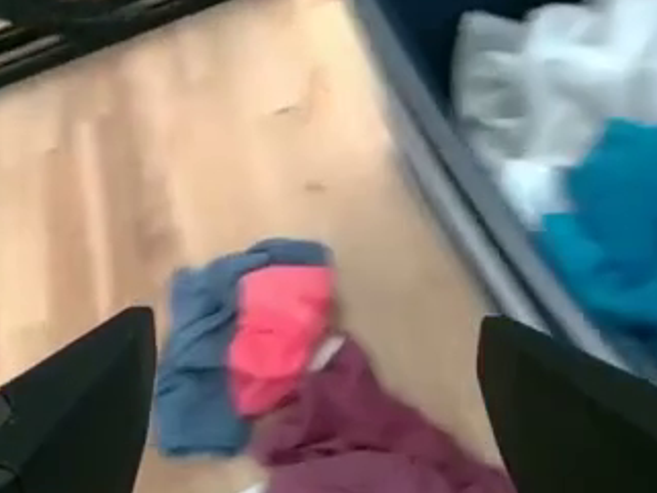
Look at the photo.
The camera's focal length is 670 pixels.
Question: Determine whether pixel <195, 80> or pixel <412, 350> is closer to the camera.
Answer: pixel <412, 350>

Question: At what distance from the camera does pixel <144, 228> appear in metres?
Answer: 0.609 m

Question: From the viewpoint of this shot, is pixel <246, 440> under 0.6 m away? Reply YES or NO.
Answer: YES

